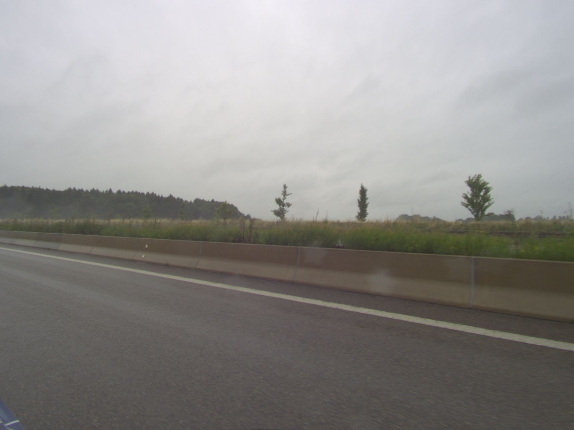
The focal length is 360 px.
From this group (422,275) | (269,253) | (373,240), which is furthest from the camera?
(269,253)

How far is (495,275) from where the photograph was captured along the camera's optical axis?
5.77 metres

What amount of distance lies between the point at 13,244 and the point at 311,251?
21.4 meters

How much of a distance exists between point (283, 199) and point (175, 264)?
102 feet

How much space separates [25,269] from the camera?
1073cm

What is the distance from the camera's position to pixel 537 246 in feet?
19.1

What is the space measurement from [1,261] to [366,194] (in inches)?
1163

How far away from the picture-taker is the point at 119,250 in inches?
513

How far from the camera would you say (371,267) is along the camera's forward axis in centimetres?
703

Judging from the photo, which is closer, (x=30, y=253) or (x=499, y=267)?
(x=499, y=267)

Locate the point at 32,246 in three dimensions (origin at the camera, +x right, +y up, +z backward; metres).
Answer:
(-13.94, -1.68, -18.83)

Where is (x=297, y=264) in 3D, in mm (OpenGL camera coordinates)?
(238, -1085, -8119)

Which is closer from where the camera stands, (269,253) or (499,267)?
(499,267)

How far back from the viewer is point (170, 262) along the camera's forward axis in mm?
10860

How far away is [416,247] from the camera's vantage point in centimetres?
682

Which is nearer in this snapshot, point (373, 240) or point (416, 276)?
point (416, 276)

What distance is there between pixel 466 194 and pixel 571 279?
2735 cm

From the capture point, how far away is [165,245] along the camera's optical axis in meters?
11.3

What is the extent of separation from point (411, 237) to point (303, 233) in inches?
103

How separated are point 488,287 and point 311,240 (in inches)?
142

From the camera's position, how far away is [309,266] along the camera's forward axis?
310 inches

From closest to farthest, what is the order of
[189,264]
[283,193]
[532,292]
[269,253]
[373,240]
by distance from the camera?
[532,292]
[373,240]
[269,253]
[189,264]
[283,193]

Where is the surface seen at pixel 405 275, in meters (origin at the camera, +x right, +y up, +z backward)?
(2.13, -1.06, -6.59)
